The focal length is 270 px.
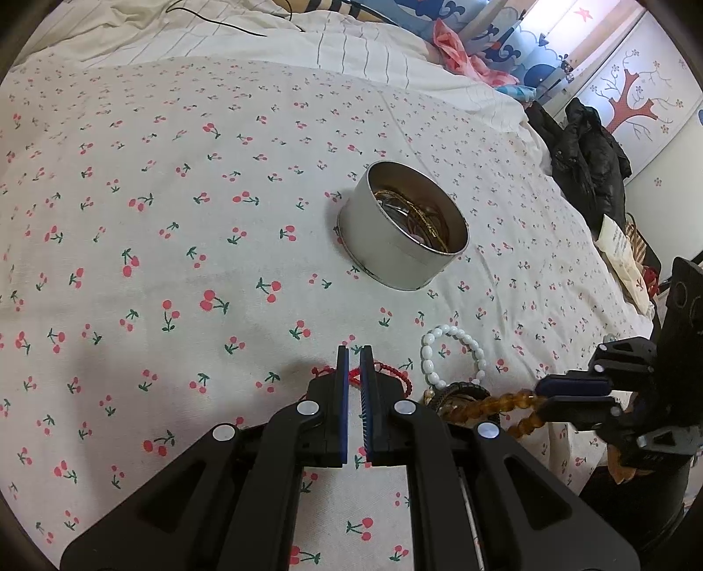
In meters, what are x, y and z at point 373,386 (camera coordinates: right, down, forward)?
(0.008, 0.035, 0.090)

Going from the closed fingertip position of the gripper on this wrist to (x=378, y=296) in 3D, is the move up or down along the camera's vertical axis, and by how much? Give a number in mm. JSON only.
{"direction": "up", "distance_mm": 28}

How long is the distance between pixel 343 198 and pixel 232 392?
0.17 metres

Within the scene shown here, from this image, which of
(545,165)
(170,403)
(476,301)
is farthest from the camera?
(545,165)

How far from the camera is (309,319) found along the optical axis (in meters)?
0.16

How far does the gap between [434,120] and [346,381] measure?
1.553ft

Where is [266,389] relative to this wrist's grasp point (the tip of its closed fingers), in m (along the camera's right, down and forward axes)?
(-0.045, 0.022, 0.005)

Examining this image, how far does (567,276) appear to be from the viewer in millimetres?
352

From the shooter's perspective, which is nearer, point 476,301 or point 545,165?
point 476,301

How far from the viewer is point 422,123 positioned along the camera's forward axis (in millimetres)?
376

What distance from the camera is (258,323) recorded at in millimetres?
148

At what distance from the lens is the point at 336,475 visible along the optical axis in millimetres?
119

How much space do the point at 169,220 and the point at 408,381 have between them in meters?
0.19

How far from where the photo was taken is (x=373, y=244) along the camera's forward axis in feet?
0.60

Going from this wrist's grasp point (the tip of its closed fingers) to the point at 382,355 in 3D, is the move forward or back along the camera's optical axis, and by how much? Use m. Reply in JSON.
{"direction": "forward", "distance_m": 0.039}

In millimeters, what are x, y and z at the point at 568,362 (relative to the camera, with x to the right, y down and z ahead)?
(273, 95, 246)

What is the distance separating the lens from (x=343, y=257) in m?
0.20

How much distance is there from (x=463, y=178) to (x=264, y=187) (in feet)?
0.92

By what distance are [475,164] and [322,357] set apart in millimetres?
394

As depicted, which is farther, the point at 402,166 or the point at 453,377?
the point at 402,166

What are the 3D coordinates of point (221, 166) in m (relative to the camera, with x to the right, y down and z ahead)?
(-0.100, -0.094, 0.181)

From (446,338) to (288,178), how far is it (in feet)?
0.60

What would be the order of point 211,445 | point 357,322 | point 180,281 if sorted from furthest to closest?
1. point 357,322
2. point 180,281
3. point 211,445

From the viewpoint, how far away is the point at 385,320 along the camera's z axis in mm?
183

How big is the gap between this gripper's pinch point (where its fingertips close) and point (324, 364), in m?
0.03

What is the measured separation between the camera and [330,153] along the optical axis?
0.816 ft
